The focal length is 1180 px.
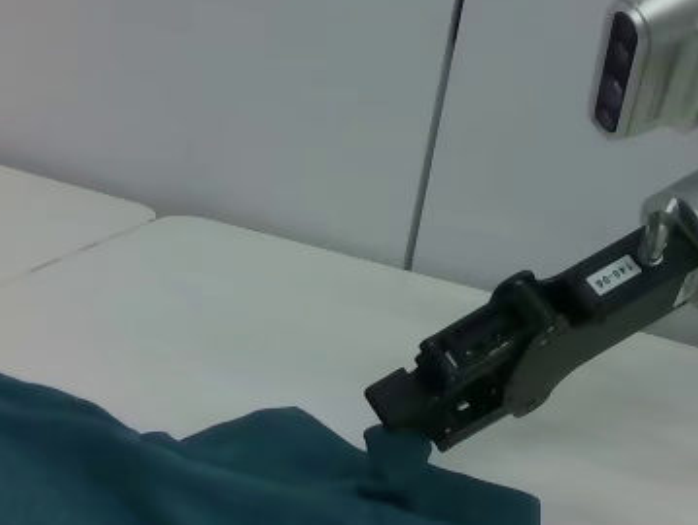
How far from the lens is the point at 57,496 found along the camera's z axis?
0.456 m

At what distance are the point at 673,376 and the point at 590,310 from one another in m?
0.260

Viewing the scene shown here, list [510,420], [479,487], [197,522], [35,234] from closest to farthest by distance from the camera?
[197,522] → [479,487] → [510,420] → [35,234]

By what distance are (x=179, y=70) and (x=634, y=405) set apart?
40.7cm

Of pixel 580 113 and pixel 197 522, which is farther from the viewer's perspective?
pixel 580 113

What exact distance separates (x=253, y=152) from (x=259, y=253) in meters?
0.088

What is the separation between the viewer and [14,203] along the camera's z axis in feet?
2.735

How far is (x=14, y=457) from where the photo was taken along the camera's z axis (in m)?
0.482

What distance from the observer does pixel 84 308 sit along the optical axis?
0.670m

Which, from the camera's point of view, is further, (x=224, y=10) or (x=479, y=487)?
(x=224, y=10)

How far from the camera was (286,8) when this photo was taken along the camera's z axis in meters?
0.832

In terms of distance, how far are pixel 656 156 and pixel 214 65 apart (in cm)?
31.6

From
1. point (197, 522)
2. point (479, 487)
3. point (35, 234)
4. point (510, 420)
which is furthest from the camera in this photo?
point (35, 234)

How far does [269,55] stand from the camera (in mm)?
844

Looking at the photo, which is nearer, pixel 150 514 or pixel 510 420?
pixel 150 514

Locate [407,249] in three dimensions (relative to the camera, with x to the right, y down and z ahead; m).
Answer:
(0.042, -0.009, 0.849)

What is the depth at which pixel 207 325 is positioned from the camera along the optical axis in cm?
67.9

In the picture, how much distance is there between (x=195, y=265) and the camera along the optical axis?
0.775 meters

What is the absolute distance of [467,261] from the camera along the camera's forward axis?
840 millimetres

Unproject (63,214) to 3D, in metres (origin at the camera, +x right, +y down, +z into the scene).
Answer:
(-0.201, -0.034, 0.829)

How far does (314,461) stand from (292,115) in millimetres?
378

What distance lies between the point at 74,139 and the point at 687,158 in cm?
44.9

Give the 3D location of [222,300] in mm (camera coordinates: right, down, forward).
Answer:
(-77, 23, 722)
